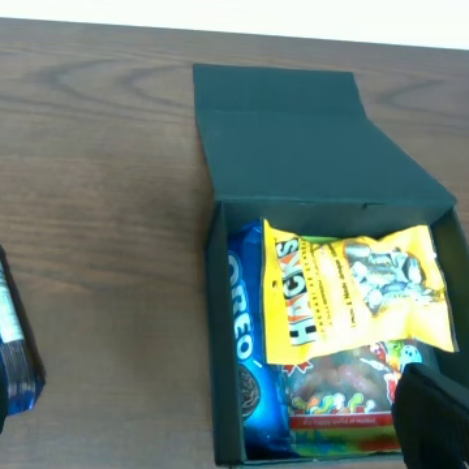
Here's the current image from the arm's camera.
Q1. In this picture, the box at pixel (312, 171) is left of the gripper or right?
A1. Right.

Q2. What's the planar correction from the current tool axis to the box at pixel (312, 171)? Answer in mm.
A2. Right by 100 mm; down by 40 mm.

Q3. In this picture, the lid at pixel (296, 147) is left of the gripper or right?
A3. Right.

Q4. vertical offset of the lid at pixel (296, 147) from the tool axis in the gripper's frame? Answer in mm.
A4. Down by 31 mm.

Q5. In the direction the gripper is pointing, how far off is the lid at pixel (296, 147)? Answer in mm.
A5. 331 mm.

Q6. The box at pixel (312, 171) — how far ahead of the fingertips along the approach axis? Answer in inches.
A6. 11.2 in.

